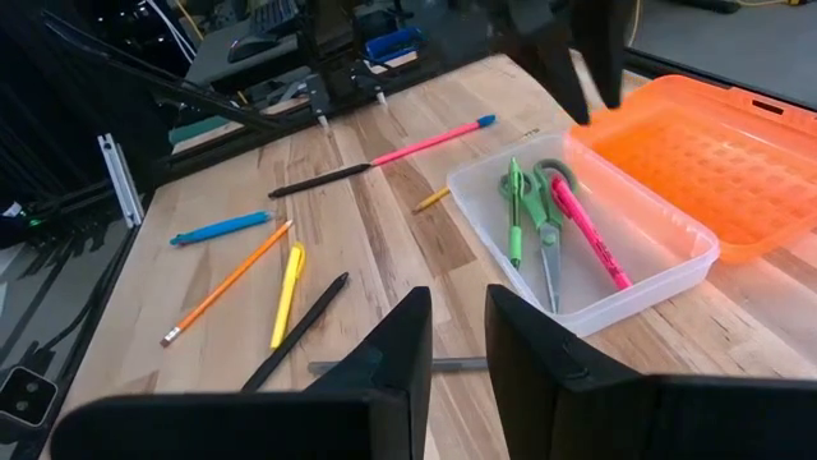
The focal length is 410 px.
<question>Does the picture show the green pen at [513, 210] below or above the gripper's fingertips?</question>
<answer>The green pen at [513, 210] appears above the gripper's fingertips in the picture.</answer>
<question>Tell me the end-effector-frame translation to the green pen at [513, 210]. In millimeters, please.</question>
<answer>In the gripper's own frame, the offset from the fingertips to the green pen at [513, 210] is 82 mm right, 63 mm down and 277 mm forward.</answer>
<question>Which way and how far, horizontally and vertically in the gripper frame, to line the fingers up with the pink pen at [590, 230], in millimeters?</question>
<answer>Aligning the claw with the pink pen at [590, 230] in the tool frame takes 132 mm right and 62 mm down.</answer>
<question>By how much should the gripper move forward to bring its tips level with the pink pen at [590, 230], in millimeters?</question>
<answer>Around 221 mm forward.</answer>
